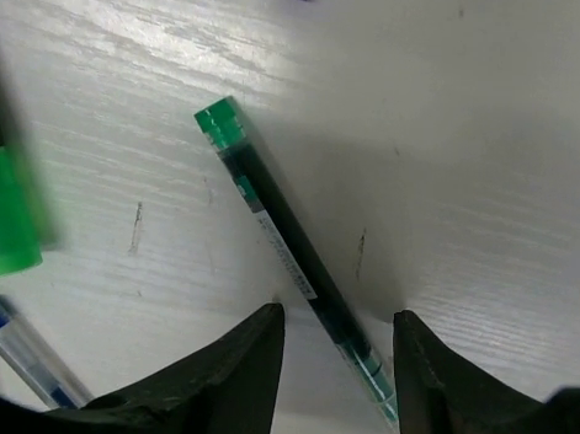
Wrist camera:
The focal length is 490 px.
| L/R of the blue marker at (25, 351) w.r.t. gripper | Left |
